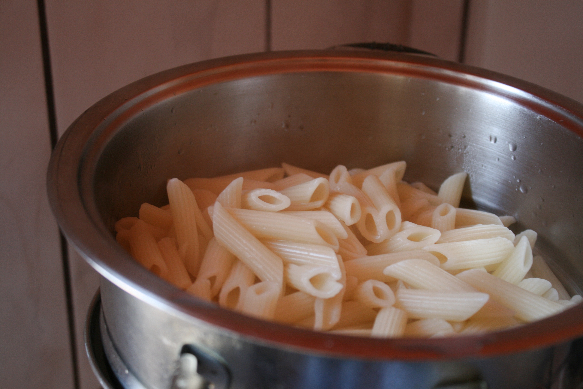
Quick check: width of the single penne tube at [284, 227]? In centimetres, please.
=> 1.0
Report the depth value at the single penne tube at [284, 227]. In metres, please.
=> 0.292
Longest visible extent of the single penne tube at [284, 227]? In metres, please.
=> 0.049
